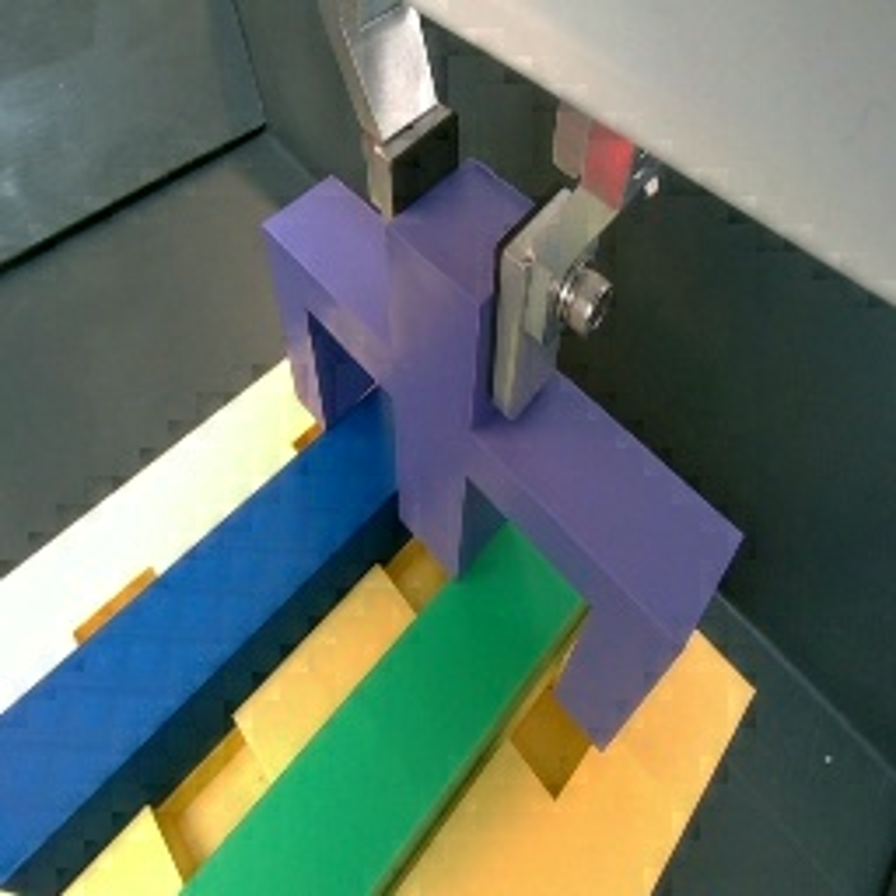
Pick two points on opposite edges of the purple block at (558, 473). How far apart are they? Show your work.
Real span ≈ 15.8 cm
Edge pixels: (322, 188), (688, 630)
Span in pixels = √((688 - 322)² + (630 - 188)²) = 574 px
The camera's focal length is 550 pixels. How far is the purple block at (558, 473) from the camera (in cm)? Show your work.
Depth = focal length · real span / span in pixels = 550 · 15.8 / 574 = 15.1 cm
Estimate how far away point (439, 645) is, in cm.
18.7
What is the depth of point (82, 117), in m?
0.39
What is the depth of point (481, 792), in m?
0.19
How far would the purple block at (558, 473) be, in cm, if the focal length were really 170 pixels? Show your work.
Depth = focal length · real span / span in pixels = 170 · 15.8 / 574 = 4.7 cm
